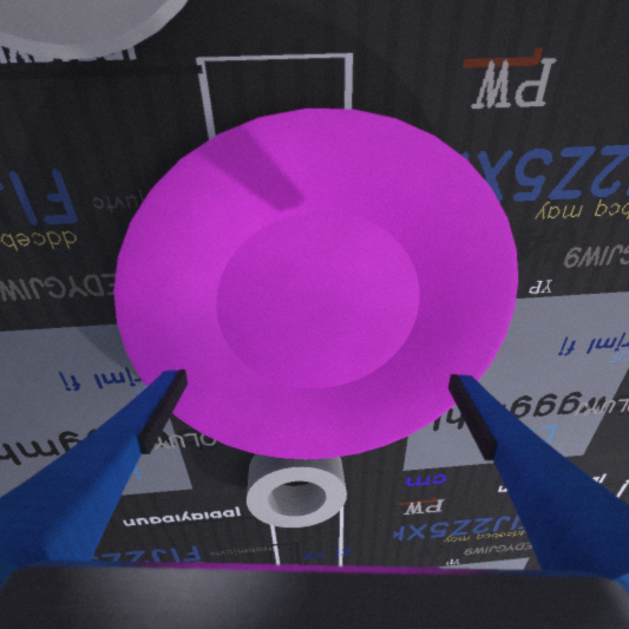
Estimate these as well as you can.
depth of the surface at (459, 37)	11.8 centimetres
depth of the plate at (316, 282)	15.4 centimetres
depth of the surface at (358, 369)	18.0 centimetres
depth of the surface at (469, 135)	13.3 centimetres
depth of the surface at (381, 248)	14.8 centimetres
